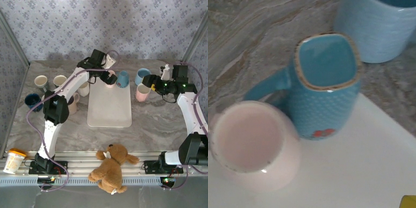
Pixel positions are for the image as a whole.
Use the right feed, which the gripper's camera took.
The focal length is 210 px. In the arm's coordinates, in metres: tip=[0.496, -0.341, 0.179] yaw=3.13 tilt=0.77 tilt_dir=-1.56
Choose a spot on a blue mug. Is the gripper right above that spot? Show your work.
Blue mug: at (325, 85)
Where the gripper would land: (295, 201)
Gap right in the image ~ 0.023 m
Gap up in the image ~ 0.083 m
Image right, in the arm's axes = (cos(yaw), sin(yaw)) = (cos(3.13), sin(3.13)) = (-1.000, 0.012)
Image up, in the arm's axes = (-sin(yaw), cos(yaw)) = (-0.012, -1.000)
Move = gap right * image right + gap up * image up = 0.023 * (-1.000, 0.012) + 0.083 * (-0.012, -1.000) = (-0.024, -0.083) m
Goal = tip + move = (0.496, -0.341) + (-0.024, -0.083) = (0.472, -0.424) m
Length of the move = sqrt((-0.024)**2 + (-0.083)**2) = 0.086 m
Lined up (within 0.02 m)? 0.086 >= 0.02, so no
